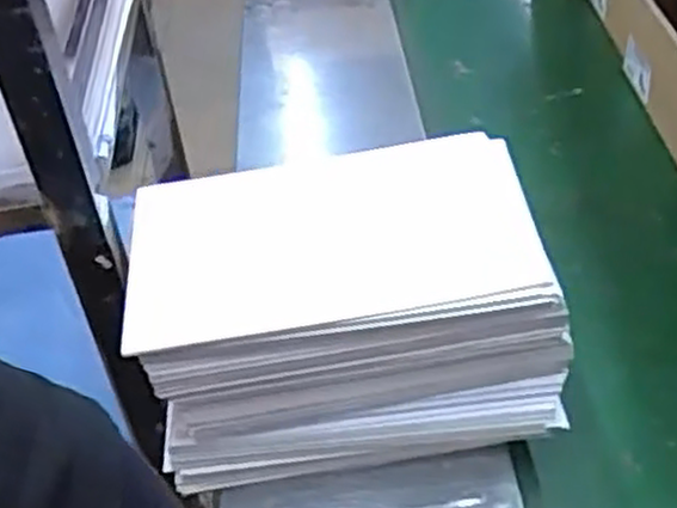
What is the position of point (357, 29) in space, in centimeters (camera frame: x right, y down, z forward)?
(3.2, -37.8, 150.4)

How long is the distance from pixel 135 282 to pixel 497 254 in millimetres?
329

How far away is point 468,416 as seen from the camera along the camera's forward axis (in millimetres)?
684

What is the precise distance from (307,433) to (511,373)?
0.163 meters

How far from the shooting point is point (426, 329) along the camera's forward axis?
2.045 ft

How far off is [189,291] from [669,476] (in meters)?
0.446

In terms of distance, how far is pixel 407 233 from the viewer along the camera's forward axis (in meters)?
0.782

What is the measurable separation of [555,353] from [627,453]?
0.431 feet

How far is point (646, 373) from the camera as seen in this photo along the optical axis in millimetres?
791

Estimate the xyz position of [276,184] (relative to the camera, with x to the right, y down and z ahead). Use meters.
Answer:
(-0.053, -0.060, 0.771)

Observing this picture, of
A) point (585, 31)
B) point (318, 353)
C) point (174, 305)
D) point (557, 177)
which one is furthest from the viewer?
point (585, 31)

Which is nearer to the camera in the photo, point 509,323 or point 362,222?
point 509,323

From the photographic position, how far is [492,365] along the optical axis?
26.40 inches

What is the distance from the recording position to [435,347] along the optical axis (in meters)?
0.639

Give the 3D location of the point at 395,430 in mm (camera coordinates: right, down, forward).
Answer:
(45, 137, 690)

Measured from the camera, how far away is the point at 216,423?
26.28 inches

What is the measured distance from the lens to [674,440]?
73.2 centimetres

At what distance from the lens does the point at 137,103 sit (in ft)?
3.557

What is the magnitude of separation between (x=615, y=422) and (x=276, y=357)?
12.28 inches

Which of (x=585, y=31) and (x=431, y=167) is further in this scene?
(x=585, y=31)

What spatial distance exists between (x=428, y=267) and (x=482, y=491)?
0.696 feet

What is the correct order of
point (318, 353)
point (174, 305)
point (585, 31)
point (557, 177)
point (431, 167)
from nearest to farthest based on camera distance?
1. point (318, 353)
2. point (431, 167)
3. point (174, 305)
4. point (557, 177)
5. point (585, 31)

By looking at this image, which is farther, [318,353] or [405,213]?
[405,213]
